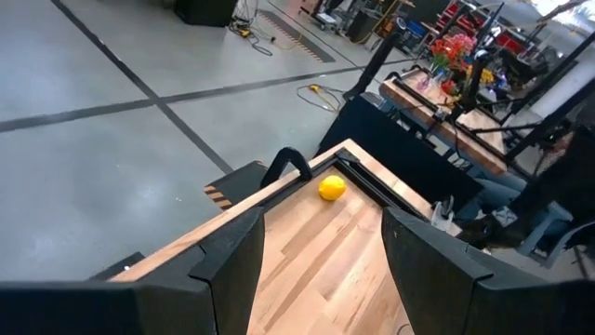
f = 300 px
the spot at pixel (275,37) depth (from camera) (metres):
4.07
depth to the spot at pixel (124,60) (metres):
2.20
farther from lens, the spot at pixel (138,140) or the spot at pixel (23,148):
spot at pixel (138,140)
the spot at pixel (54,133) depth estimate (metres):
1.50
